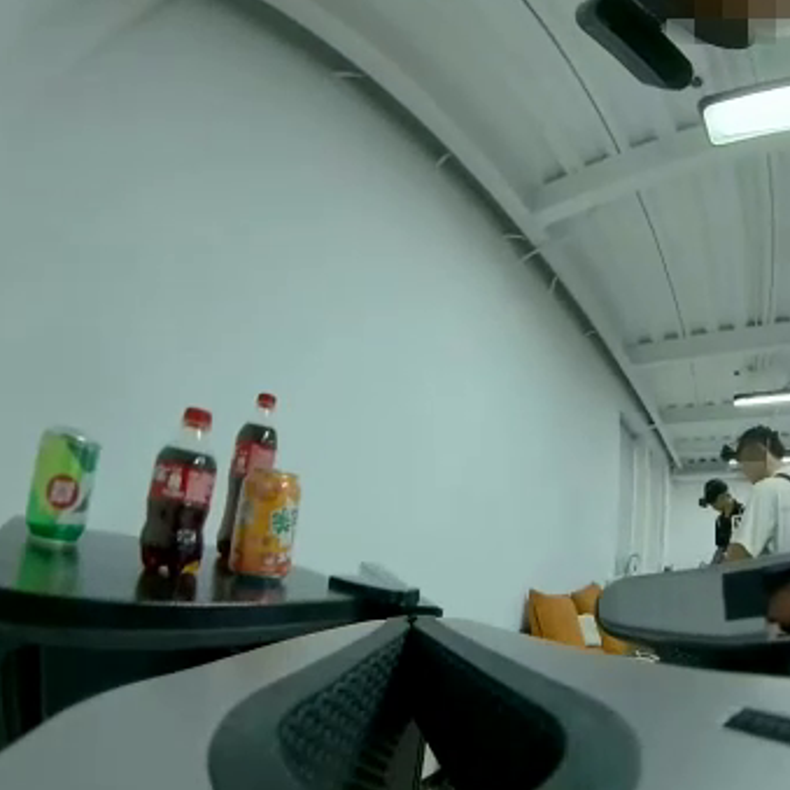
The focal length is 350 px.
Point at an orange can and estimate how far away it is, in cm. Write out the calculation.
Location: (271, 492)
Endpoints: (236, 520), (294, 527)
Size in pixels = √((294 − 236)² + (527 − 520)²) = 58 px
Real size ≈ 6.0 cm
Depth = focal length × real size ÷ size in pixels = 350 × 6.0 ÷ 58 = 36.2 cm
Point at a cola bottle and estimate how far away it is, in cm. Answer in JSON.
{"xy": [182, 481], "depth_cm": 29.2}
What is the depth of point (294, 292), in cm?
86.2
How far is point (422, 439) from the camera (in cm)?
114.6
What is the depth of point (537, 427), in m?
1.675
